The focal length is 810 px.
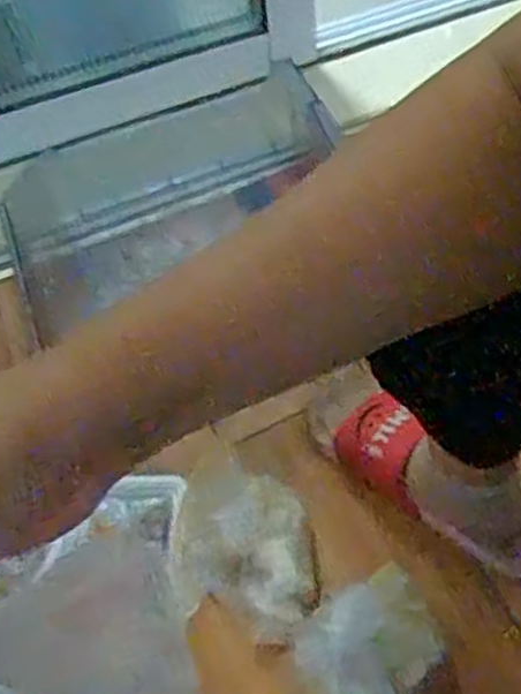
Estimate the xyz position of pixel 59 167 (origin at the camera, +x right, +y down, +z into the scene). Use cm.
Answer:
(-25.0, -22.4, 101.0)

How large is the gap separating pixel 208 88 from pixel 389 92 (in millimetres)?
289

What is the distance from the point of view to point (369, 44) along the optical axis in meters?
1.182

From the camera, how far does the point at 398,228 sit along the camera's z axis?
33.2 centimetres

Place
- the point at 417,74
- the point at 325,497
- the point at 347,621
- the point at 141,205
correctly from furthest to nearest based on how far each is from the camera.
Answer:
the point at 417,74 > the point at 141,205 > the point at 325,497 > the point at 347,621

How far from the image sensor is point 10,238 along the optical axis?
3.268ft

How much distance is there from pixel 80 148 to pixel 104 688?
60.6 centimetres

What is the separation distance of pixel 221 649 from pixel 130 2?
74.5cm

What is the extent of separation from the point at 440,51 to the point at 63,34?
1.929 ft

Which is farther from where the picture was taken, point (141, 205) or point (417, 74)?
point (417, 74)

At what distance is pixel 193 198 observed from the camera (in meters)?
1.034

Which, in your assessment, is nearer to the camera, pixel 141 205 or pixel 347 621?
pixel 347 621

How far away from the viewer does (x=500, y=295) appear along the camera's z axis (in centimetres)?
34.4

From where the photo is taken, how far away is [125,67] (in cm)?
107.4

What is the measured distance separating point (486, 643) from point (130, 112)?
30.48 inches

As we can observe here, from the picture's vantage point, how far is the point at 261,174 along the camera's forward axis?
1.043m

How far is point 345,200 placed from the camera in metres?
0.322

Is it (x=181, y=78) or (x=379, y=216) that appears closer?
(x=379, y=216)

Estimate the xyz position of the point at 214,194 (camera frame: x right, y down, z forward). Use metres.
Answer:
(-0.059, -0.197, 1.034)

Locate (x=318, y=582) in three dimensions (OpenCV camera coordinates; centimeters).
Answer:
(5.2, 19.1, 75.2)

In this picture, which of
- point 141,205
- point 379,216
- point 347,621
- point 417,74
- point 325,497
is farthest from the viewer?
point 417,74

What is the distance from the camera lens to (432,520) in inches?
30.14
